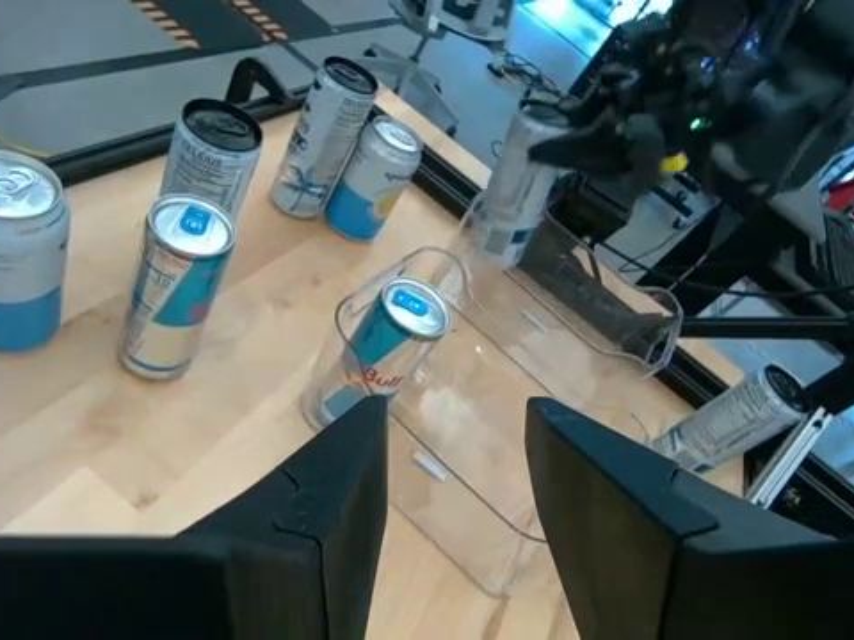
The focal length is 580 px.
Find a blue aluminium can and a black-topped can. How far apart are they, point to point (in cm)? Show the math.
Blue aluminium can: at (404, 326), depth ~ 37.4 cm
Black-topped can: at (217, 134), depth ~ 38.1 cm
Difference across the image ~ 17.8 cm
Depth difference = 38.1 - 37.4 = 0.7 cm
Straight-line distance = sqrt(difference across the image**2 + depth difference**2) = sqrt(17.8**2 + 0.7**2) = 17.8 cm
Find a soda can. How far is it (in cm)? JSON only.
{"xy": [0, 214], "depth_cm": 30.3}
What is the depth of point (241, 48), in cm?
265.7
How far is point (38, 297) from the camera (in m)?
0.354
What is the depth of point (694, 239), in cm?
142.4
